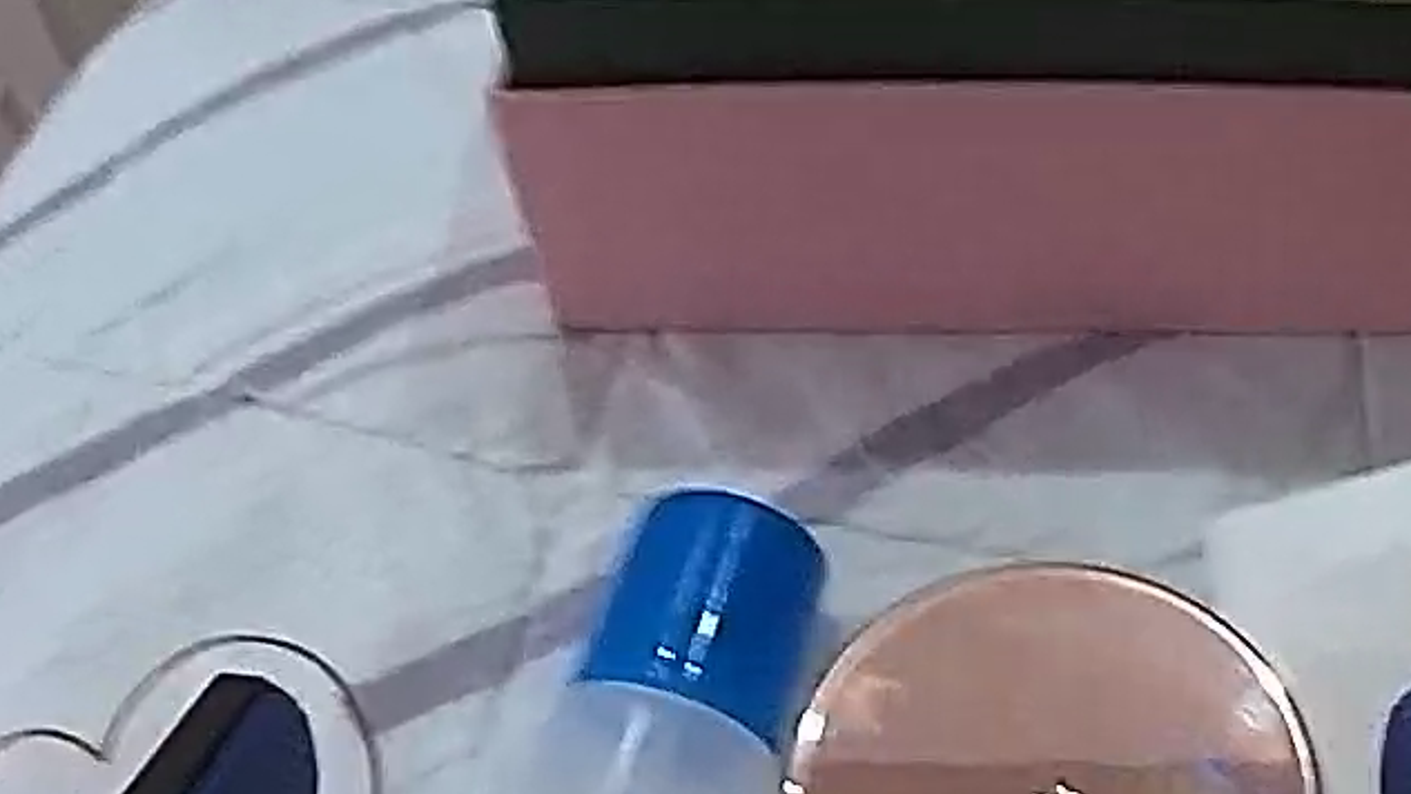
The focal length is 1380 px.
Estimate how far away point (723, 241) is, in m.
0.186
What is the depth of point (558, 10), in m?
0.162
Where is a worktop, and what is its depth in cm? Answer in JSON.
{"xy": [159, 262], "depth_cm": 21.2}
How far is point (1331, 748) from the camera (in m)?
0.133
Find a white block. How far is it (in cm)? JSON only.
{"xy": [1396, 596], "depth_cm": 14.0}
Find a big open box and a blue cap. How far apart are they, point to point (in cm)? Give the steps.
Big open box: pixel (1340, 199), depth ~ 17.5 cm
Blue cap: pixel (707, 609), depth ~ 14.8 cm
Offset in the image plane ~ 9.4 cm
Depth offset = 17.5 - 14.8 = 2.7 cm
Straight-line distance = sqrt(offset in the image plane**2 + depth offset**2) = sqrt(9.4**2 + 2.7**2) = 9.8 cm
